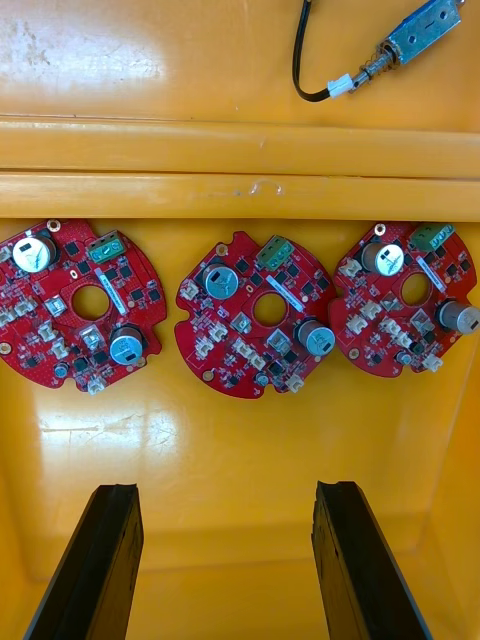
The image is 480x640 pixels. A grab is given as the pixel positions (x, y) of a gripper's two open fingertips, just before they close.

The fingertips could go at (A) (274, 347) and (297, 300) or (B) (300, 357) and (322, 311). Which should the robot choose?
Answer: B

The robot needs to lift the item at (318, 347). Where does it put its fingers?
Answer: [[290, 361], [337, 310]]

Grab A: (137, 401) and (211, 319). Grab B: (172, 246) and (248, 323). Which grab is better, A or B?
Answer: B

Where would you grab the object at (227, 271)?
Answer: [[190, 247], [241, 313]]

